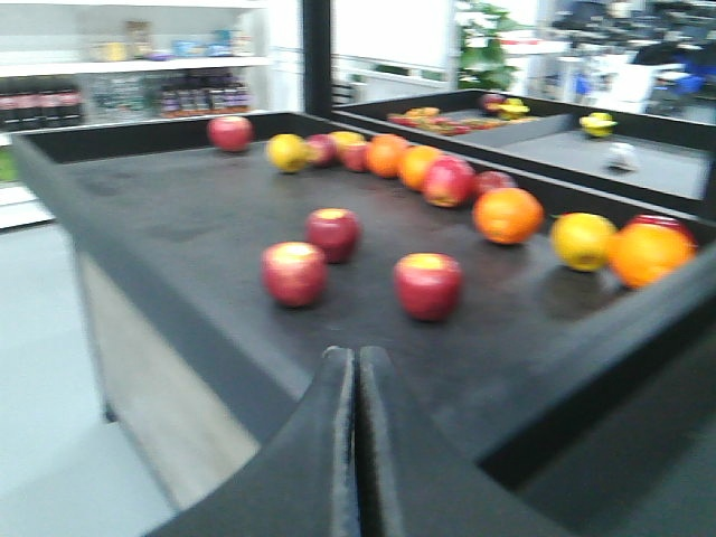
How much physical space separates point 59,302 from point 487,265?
1.808 meters

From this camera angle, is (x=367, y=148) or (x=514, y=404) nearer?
(x=514, y=404)

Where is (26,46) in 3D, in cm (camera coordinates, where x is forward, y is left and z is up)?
(283.7, 165.8, 104.0)

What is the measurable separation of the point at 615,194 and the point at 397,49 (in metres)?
1.365

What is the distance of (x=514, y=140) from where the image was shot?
1590 mm

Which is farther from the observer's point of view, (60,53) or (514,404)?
(60,53)

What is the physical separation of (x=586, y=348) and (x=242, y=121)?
1.076 m

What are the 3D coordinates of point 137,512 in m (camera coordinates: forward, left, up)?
(1.226, 0.473, -0.577)

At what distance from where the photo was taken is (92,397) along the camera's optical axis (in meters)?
1.578

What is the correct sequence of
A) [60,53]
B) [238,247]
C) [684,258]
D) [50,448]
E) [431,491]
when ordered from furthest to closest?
[60,53] → [50,448] → [238,247] → [684,258] → [431,491]

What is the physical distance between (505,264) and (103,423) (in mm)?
1189

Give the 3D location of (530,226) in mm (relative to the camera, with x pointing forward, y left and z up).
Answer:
(869, -279, 38)

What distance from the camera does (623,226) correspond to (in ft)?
3.004

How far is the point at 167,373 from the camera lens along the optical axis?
0.926m

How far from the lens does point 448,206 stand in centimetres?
105.8

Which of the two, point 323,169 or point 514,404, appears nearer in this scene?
point 514,404

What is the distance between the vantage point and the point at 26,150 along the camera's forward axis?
105.6cm

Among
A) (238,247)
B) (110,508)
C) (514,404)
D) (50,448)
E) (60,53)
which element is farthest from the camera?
(60,53)

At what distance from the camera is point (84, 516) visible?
1213mm

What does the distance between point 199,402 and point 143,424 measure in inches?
14.93

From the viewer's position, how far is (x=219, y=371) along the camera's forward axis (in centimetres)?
52.9

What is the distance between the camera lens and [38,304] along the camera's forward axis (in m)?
2.058

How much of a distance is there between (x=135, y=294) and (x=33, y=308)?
161.9 cm
